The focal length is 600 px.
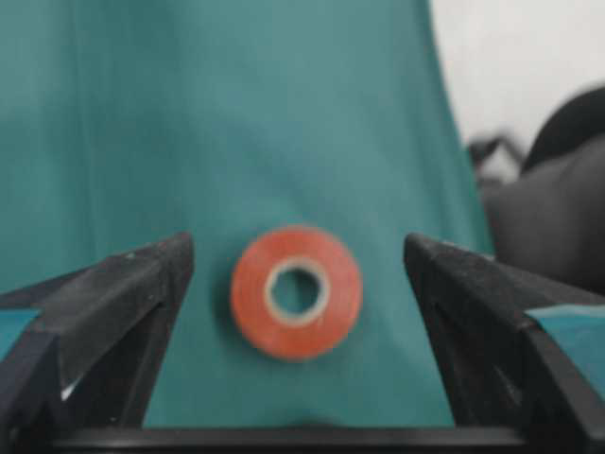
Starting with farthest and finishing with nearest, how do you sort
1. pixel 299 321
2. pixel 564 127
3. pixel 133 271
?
pixel 564 127
pixel 299 321
pixel 133 271

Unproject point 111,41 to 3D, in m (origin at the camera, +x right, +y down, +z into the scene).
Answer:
(-0.113, -0.112, 0.371)

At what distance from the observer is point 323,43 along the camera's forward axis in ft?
1.284

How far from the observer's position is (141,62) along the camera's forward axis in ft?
1.219

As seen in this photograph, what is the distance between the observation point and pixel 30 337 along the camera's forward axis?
91 millimetres

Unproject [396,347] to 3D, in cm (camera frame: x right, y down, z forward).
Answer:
(6.2, 7.6, 36.3)

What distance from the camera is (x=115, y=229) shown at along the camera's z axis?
0.352 meters

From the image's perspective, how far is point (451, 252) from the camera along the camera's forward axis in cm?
14.1

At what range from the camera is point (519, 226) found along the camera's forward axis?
2.062ft

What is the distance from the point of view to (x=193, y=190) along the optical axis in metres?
0.363

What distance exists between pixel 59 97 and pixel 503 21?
44.62 inches

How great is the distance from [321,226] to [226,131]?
0.083m

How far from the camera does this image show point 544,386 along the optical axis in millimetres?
92

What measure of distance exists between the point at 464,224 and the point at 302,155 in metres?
0.112

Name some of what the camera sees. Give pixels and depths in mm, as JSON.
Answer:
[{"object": "green cloth", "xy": [237, 113], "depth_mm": 375}]

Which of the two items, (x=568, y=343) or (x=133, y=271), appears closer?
(x=568, y=343)

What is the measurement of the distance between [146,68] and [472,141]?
946mm

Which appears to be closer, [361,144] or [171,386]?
[171,386]
